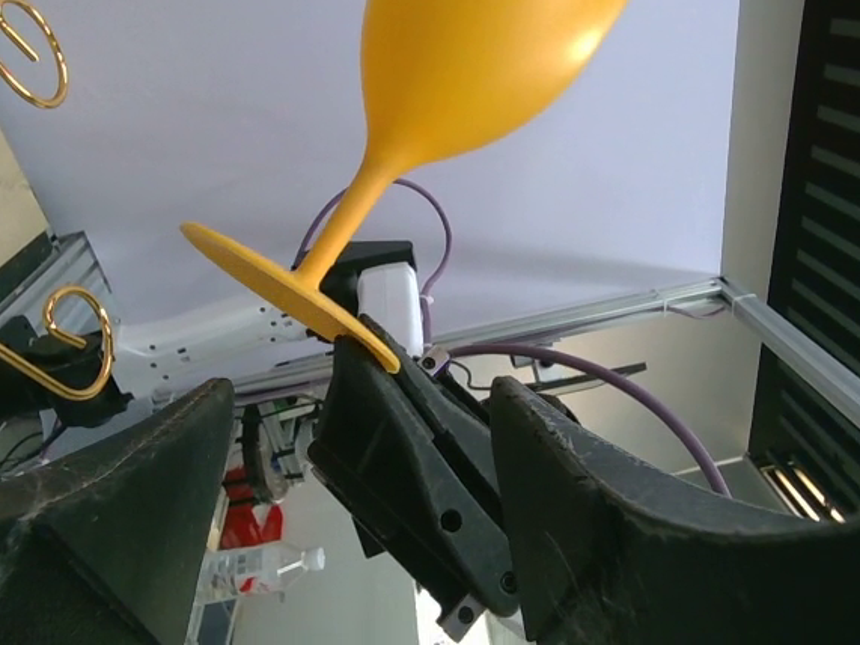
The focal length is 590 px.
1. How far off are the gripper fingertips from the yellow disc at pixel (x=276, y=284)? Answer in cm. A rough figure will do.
Distance is 3cm.
